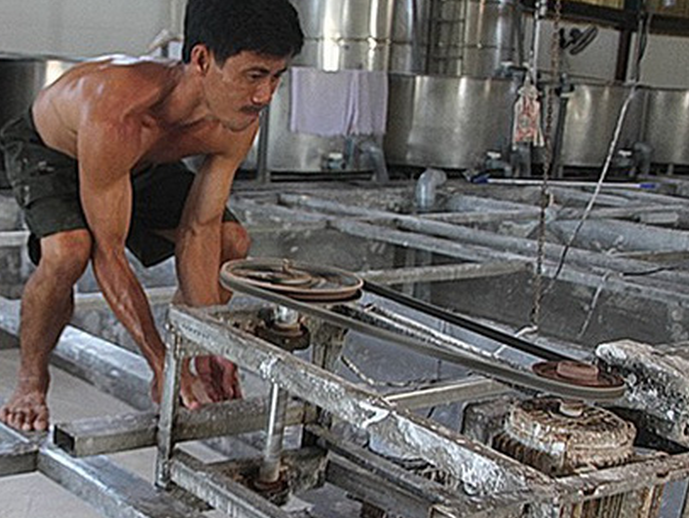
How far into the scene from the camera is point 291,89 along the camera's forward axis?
636 centimetres

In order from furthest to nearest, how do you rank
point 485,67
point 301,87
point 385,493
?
point 485,67 → point 301,87 → point 385,493

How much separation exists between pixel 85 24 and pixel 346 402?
20.2 ft

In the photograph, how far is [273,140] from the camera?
639 cm

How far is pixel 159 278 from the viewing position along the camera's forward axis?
16.6 ft

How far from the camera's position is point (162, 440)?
5.76 ft

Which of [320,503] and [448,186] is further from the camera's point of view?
[448,186]

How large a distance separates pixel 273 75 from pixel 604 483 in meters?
1.04

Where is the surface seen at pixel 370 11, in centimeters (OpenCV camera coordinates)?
(15, -169, 768)

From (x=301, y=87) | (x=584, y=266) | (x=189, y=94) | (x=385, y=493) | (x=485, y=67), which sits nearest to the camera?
(x=385, y=493)

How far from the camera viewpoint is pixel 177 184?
272cm

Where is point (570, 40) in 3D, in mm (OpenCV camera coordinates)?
(1798, -1772, 9417)

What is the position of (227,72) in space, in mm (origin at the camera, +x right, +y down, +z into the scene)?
(-216, -340, 1987)

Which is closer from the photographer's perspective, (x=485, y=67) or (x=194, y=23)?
(x=194, y=23)

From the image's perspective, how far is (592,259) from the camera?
12.3 feet

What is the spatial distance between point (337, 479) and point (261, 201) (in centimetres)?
344

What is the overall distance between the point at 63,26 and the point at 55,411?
3410 mm

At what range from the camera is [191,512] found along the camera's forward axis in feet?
5.47

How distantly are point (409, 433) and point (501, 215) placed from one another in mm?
3749

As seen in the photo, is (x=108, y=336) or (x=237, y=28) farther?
(x=108, y=336)

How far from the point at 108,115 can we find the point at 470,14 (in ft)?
20.8

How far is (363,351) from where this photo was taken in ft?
11.7

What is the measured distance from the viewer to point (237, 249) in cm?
260
